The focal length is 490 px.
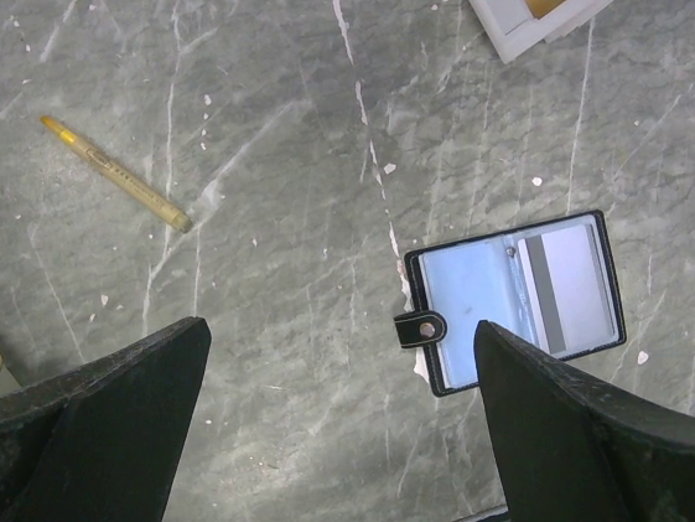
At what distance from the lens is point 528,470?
10.0 centimetres

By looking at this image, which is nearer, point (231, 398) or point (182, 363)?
point (182, 363)

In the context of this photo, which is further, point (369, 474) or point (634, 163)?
point (634, 163)

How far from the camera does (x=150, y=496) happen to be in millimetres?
110

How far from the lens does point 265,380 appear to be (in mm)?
322

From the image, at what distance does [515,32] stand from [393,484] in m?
0.331

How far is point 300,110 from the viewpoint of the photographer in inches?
13.04

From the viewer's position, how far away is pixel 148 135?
0.316 m

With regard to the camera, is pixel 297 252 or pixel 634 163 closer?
pixel 297 252

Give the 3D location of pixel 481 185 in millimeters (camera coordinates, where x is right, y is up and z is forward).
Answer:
(97, 54, 349)

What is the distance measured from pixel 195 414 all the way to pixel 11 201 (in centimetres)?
17.5

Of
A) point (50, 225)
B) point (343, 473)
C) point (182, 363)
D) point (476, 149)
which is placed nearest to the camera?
point (182, 363)

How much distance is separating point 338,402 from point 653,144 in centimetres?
31.2

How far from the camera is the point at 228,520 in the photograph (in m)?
0.316

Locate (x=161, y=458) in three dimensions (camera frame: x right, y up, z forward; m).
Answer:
(-0.045, -0.047, 0.116)

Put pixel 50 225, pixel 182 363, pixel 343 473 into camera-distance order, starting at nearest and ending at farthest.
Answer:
1. pixel 182 363
2. pixel 50 225
3. pixel 343 473

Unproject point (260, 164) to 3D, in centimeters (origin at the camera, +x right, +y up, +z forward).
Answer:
(-5.8, 6.4, 32.6)

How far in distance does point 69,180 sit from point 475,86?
28.1 cm

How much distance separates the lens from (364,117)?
33.8cm

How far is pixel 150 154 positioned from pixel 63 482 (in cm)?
27.1

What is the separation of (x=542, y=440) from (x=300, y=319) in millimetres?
244

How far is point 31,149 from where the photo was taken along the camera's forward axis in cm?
30.5

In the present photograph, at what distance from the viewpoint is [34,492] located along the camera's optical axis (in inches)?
2.81
